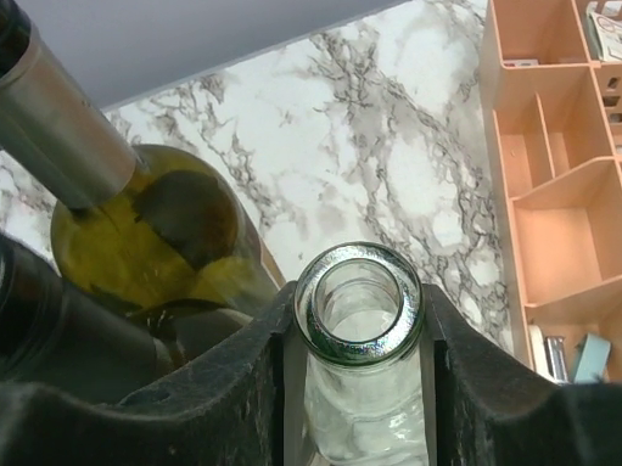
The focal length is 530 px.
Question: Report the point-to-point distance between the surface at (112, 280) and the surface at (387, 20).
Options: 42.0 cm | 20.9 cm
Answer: 42.0 cm

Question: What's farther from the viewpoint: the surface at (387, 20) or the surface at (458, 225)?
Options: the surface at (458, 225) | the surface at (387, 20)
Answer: the surface at (387, 20)

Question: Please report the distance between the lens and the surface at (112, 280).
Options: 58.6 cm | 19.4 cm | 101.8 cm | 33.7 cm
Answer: 19.4 cm

